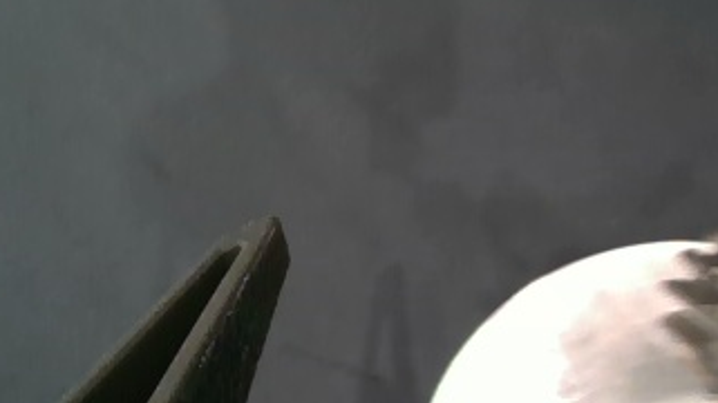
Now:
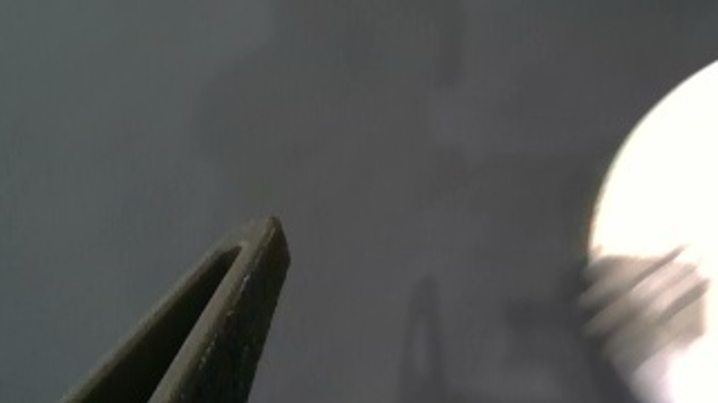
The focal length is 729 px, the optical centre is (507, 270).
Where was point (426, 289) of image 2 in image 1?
out of view
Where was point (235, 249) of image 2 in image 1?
on the gripper
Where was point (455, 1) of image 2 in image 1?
[242, 216]
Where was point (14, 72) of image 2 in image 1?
out of view
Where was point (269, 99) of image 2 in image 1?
[36, 344]
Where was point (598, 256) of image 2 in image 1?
out of view
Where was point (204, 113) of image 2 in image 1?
out of view
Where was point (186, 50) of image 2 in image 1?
out of view
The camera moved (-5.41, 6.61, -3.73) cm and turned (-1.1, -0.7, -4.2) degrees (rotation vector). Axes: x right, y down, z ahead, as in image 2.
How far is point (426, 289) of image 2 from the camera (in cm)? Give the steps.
Same point in image 1: out of view, so can't triangulate
Estimated depth ≈ 24.4 cm
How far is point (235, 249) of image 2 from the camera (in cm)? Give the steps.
Same point in image 1: it moves with the camera, so can't triangulate
Estimated depth ≈ 11.2 cm
